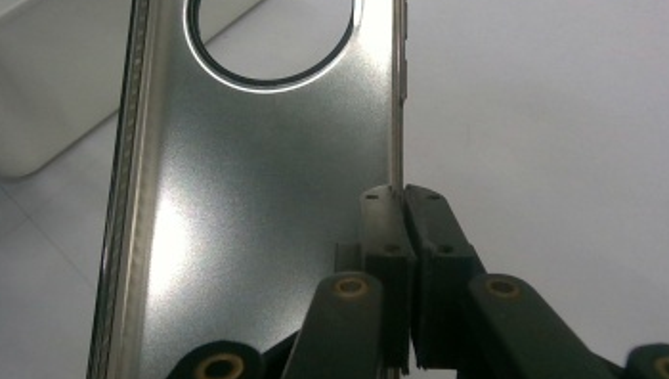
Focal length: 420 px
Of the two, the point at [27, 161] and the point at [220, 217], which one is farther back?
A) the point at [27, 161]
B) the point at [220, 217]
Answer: A) the point at [27, 161]
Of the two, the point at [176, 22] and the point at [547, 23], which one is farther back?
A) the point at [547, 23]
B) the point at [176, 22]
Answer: A) the point at [547, 23]
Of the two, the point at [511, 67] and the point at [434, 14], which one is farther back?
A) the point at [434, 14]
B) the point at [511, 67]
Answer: A) the point at [434, 14]
